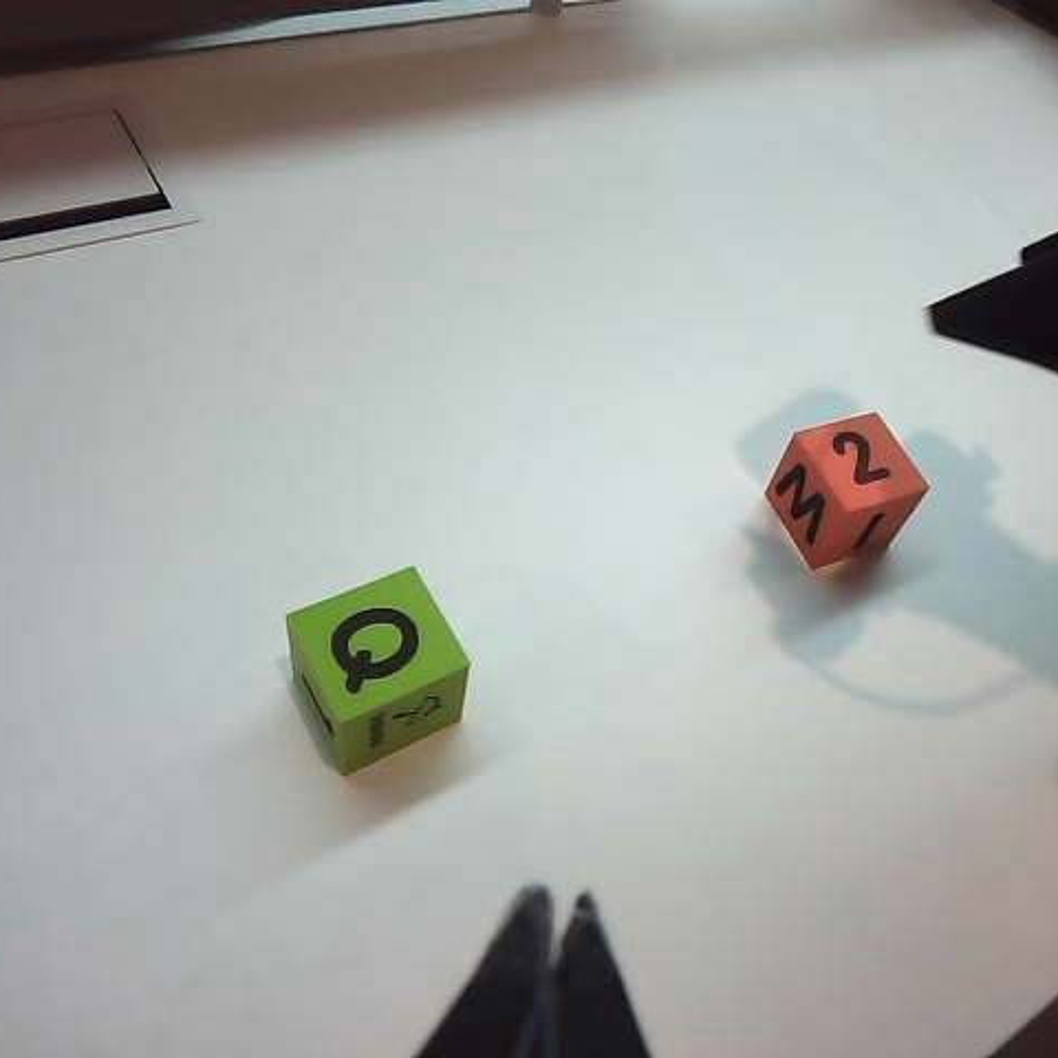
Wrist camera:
### If this image were a map with north pointing up, which of the orange-red block near (843, 492) or the green block near (378, 668) would lie further north?
the orange-red block

### Which side of the image has the orange-red block near (843, 492) in it, left or right?
right

### From the viewpoint of someone facing the lens, which side is the orange-red block near (843, 492) on when compared to the green block near (378, 668), left or right?
left

### After applying np.flipud to the image, which would appear higher, the green block near (378, 668) or the orange-red block near (843, 492)?
the green block

